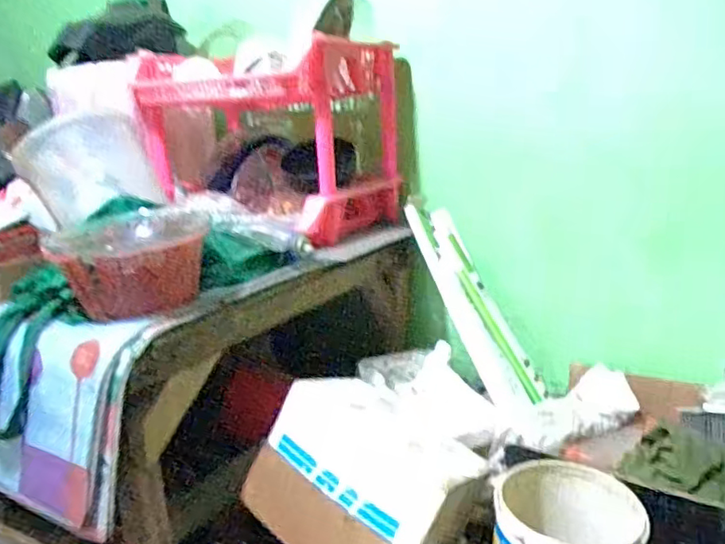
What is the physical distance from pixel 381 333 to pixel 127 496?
591 mm

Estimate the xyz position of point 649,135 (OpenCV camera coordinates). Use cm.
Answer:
(50.7, -24.1, 102.9)

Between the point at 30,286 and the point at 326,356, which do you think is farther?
the point at 326,356

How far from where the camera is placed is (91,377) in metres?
0.71

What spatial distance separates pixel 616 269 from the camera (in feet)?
3.63

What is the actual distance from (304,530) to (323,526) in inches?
1.09

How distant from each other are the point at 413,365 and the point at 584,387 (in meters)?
0.33

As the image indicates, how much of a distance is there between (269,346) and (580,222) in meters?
0.63

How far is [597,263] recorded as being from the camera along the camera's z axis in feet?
3.68

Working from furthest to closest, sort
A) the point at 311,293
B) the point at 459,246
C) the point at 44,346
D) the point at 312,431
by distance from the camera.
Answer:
1. the point at 459,246
2. the point at 311,293
3. the point at 312,431
4. the point at 44,346

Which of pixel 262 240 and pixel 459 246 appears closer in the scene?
pixel 262 240

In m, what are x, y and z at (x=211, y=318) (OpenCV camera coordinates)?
(-0.206, 0.064, 0.815)

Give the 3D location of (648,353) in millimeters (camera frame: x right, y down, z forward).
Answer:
(532, 151, 1081)

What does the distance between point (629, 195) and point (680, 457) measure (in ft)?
1.56

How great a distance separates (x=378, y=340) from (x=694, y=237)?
61.7cm

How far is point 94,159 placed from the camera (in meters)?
1.01

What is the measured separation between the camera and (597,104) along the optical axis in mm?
1062

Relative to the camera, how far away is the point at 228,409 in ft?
2.95

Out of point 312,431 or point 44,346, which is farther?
point 312,431

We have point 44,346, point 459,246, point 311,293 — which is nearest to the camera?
point 44,346

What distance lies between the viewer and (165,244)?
747 mm

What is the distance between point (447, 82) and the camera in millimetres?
1169

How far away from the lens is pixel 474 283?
1138 mm
